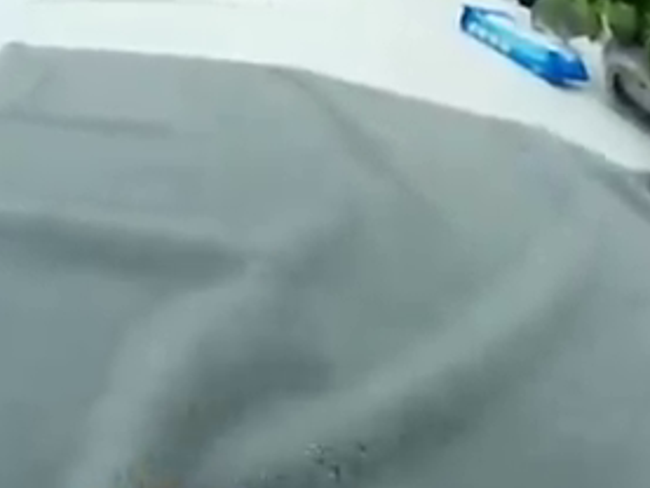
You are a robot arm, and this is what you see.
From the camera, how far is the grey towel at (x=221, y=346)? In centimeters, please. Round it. Approx. 15 cm
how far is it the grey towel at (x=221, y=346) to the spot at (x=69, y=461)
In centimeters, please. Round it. Approx. 6 cm
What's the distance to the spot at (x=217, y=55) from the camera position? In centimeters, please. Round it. Approx. 33 cm
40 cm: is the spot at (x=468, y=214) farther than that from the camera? No
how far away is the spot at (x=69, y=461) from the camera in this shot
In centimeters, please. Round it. Approx. 11 cm
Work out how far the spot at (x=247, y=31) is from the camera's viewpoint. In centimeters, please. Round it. Approx. 38 cm
